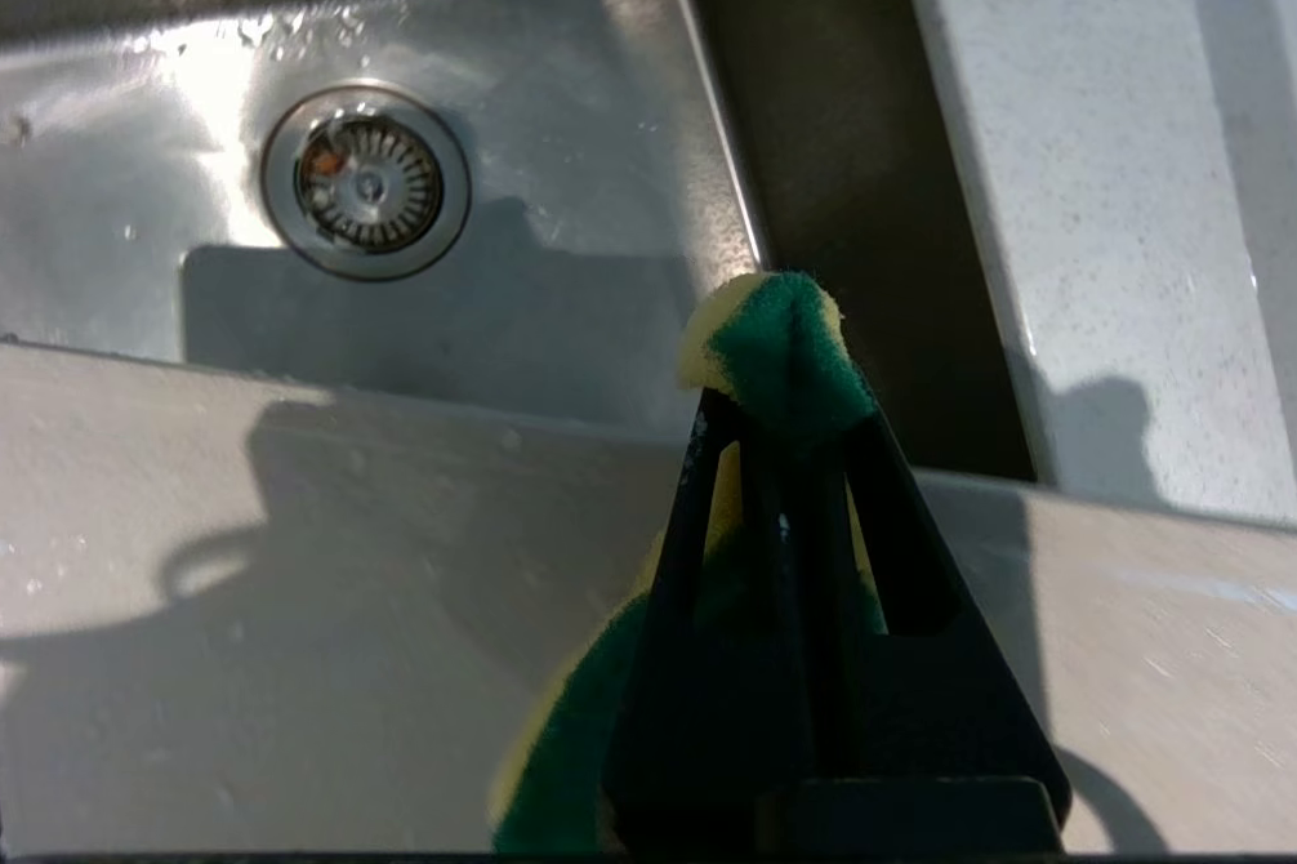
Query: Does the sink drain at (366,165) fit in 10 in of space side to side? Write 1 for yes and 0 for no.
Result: 1
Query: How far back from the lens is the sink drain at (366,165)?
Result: 20.9 in
